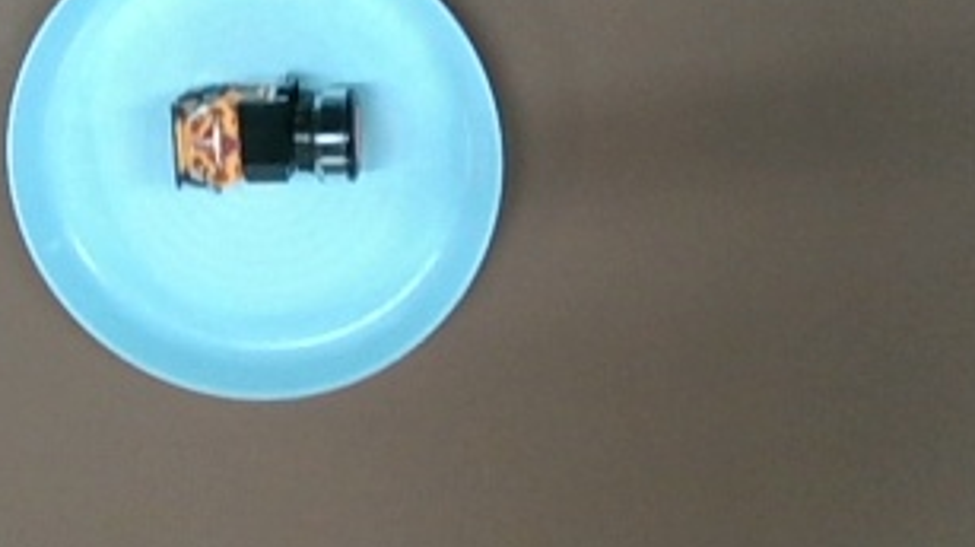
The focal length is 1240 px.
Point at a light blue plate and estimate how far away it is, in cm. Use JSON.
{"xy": [290, 287], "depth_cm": 48.7}
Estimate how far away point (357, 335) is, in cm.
48.5
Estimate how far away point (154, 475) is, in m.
0.515
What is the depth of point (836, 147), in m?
0.467
